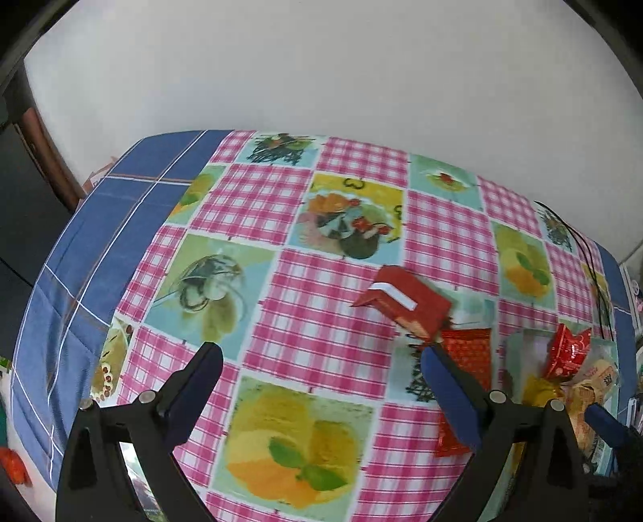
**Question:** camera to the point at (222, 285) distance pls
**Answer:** Maybe 0.230 meters.

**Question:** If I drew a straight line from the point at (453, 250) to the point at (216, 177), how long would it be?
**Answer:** About 0.320 meters.

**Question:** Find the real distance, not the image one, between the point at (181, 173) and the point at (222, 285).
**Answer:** The distance is about 0.223 meters.

